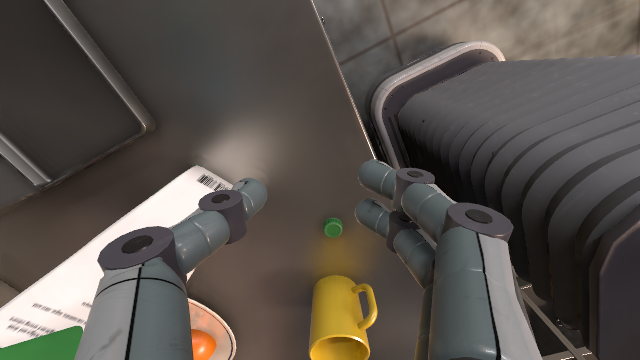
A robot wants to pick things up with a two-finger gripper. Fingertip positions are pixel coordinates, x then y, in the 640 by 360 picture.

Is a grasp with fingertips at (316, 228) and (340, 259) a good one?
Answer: No

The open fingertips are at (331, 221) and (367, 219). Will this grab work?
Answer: No

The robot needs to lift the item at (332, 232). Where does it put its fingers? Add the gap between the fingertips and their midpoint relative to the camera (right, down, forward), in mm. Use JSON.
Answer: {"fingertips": [[315, 227], [351, 224]], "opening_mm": 49, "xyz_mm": [19, 63, 323]}

